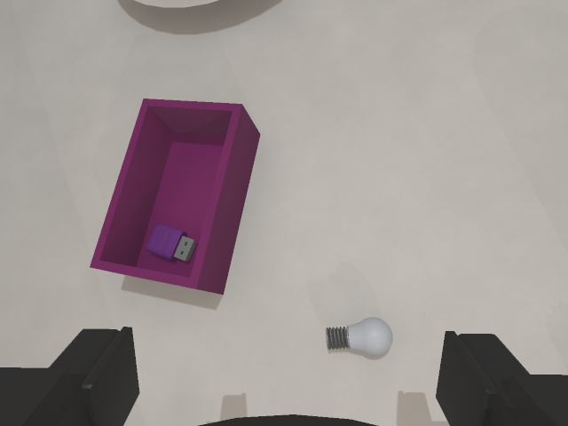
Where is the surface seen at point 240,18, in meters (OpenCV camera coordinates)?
(-0.033, -0.150, 0.297)

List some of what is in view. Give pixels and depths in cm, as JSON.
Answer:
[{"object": "tray", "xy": [180, 192], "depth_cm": 26.2}, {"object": "plug", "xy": [170, 243], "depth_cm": 24.2}, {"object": "bulb", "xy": [361, 336], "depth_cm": 19.7}]

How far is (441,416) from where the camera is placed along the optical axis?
19.4 cm

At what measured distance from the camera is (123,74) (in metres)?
0.308

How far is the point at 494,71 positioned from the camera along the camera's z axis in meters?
0.239

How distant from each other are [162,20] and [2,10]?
0.180m

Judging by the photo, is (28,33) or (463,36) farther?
(28,33)

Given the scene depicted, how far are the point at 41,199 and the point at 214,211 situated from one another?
6.50 inches

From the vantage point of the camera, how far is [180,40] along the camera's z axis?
11.99 inches

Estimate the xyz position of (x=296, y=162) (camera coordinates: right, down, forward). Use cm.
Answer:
(0.8, -3.3, 25.2)

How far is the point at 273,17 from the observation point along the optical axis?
0.952 feet

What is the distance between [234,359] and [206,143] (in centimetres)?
14.3

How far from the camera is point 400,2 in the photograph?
0.268 m

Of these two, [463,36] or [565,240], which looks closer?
[565,240]

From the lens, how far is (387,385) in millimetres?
203

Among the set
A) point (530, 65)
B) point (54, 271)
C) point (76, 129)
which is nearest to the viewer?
point (530, 65)

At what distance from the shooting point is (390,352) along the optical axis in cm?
20.7

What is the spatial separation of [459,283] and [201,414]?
16.2 centimetres
